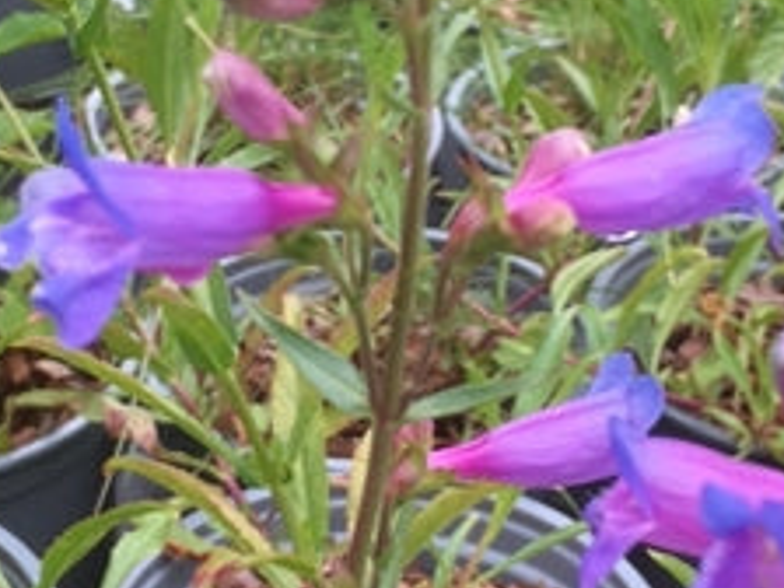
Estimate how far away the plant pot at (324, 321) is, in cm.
47.1
